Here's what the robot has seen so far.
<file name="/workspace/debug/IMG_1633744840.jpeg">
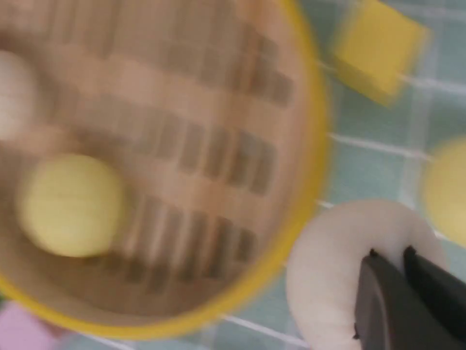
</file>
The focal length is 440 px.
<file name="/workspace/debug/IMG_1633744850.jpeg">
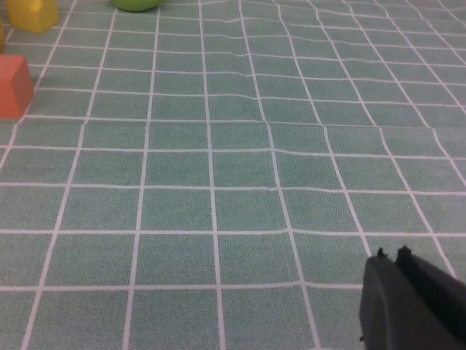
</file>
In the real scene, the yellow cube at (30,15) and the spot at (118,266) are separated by 0.31 m, point to point.
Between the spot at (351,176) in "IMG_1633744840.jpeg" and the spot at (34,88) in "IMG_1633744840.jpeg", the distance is 0.19 m.
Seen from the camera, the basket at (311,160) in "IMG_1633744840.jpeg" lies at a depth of 0.20 m.
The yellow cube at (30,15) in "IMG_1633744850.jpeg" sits 0.43 m from the camera.
